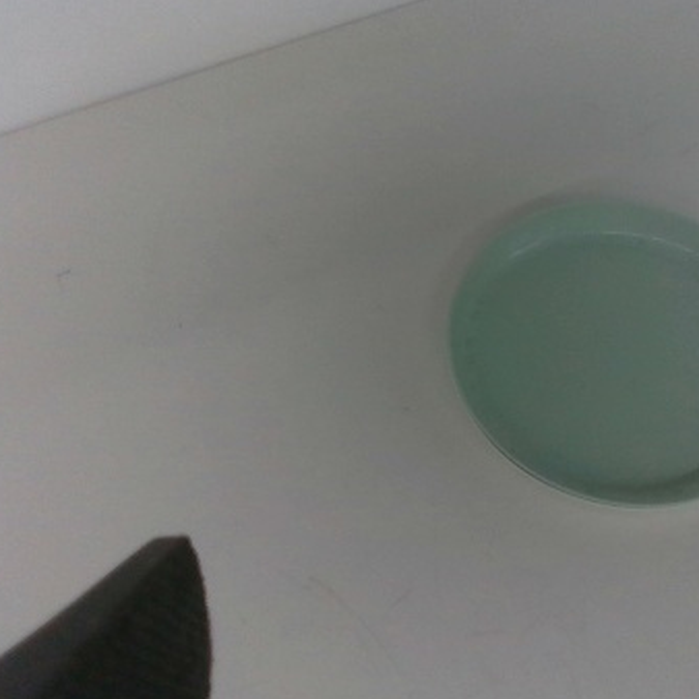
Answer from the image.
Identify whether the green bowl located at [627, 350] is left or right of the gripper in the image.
Right
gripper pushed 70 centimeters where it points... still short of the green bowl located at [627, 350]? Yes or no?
No
